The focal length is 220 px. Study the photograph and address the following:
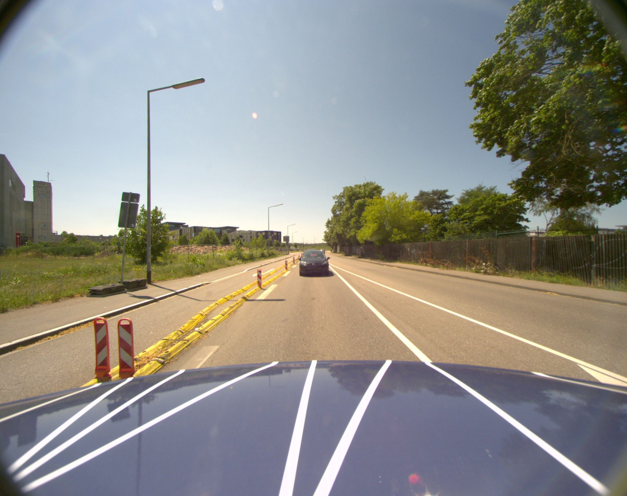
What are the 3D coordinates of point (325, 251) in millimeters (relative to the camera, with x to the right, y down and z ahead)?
(3593, 249, 73093)

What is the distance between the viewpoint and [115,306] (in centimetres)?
631

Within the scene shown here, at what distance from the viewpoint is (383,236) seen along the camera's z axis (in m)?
25.8

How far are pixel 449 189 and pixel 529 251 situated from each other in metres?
70.2

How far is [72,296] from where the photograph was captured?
681cm

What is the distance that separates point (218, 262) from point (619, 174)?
1134 inches

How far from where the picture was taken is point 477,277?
472 inches

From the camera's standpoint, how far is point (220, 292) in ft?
28.4

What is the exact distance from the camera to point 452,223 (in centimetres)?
5572

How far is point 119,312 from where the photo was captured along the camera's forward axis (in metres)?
5.84

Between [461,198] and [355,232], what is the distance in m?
52.4

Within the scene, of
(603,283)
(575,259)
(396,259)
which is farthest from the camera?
(396,259)

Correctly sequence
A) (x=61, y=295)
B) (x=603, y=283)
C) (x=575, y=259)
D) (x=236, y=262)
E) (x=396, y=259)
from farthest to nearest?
(x=396, y=259) → (x=236, y=262) → (x=575, y=259) → (x=603, y=283) → (x=61, y=295)

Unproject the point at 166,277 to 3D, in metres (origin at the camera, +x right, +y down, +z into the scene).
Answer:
(-7.62, 1.41, 11.35)

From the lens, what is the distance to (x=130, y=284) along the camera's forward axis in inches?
318

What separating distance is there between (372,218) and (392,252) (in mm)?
4699

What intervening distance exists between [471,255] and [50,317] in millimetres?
18813

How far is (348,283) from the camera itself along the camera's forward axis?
33.0 ft

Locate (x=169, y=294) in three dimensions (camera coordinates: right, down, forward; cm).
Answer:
(-534, 160, 811)

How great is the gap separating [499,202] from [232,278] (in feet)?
220

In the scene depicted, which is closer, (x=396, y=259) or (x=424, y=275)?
(x=424, y=275)

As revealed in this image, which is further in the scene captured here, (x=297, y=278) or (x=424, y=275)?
(x=424, y=275)

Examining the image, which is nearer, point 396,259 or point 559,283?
point 559,283
